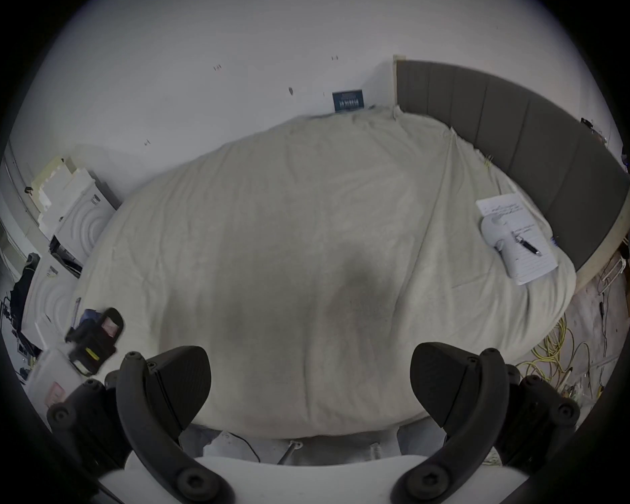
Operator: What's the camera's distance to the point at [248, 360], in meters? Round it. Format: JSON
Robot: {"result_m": 0.25}
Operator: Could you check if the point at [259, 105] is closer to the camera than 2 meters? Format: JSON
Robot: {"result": true}
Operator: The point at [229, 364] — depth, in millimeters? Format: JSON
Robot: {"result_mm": 245}
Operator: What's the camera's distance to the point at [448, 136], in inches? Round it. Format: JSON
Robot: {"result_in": 19}
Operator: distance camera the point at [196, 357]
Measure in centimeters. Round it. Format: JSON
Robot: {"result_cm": 7}
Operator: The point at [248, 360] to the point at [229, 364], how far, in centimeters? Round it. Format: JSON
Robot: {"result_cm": 4}
